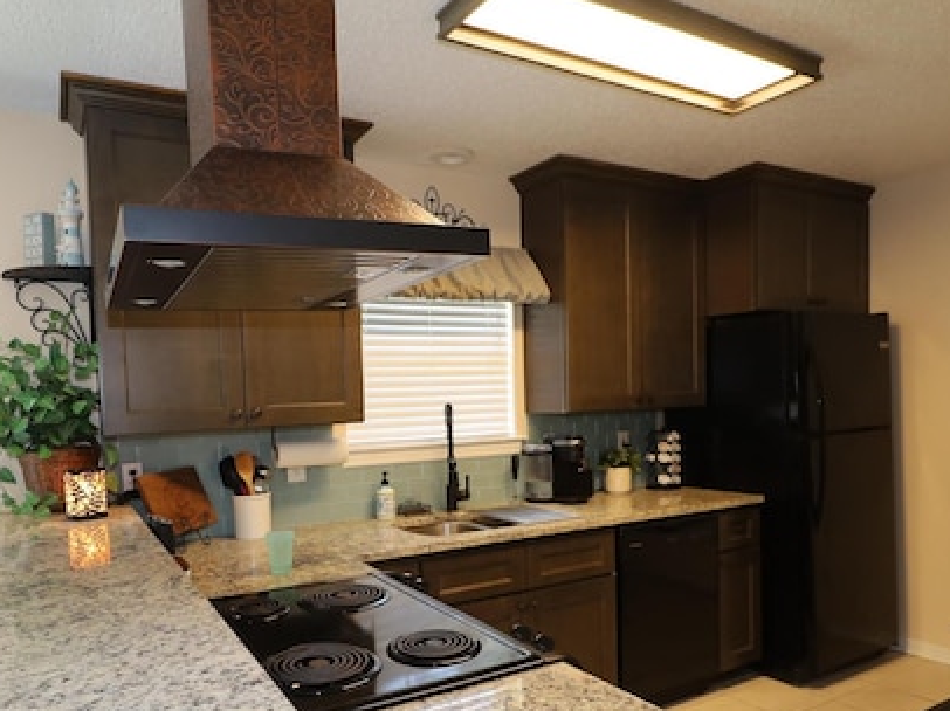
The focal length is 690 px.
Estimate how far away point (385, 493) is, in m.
3.125
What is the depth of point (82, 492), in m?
2.109
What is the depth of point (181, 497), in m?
2.527
